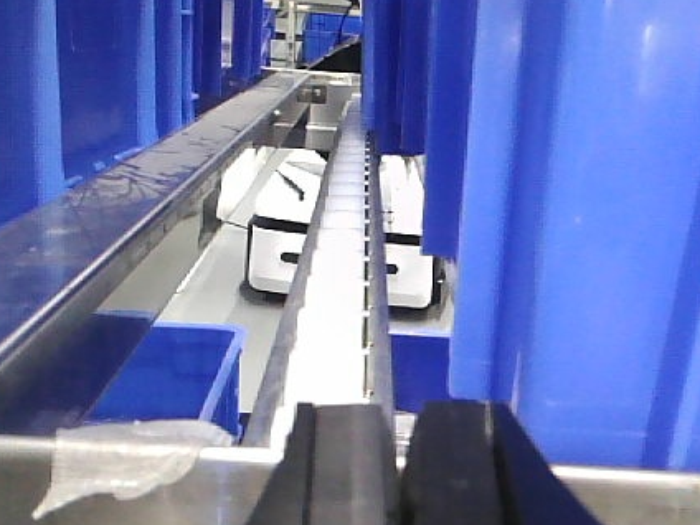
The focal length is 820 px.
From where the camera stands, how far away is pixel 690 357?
7.19 inches

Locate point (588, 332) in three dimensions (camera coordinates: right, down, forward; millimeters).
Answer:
(53, 16, 186)

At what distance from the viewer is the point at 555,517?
0.273 feet

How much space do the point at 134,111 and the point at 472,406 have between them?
0.403m

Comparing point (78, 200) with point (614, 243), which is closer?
point (614, 243)

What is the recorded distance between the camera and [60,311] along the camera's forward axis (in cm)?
23.9

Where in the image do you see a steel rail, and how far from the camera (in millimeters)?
(121, 235), 288 millimeters

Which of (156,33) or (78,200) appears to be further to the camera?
(156,33)

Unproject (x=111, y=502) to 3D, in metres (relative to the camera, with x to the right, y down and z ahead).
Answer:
(-0.049, 0.050, 0.181)

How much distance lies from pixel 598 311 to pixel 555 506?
105mm

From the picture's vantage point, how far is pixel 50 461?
18.2 centimetres

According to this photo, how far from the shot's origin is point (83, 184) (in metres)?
0.326

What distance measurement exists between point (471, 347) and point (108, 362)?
12.7cm

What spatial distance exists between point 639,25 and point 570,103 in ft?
0.065

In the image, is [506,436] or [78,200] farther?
[78,200]

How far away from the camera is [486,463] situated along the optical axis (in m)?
0.096

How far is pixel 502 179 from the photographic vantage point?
0.642ft

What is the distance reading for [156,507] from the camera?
0.183m
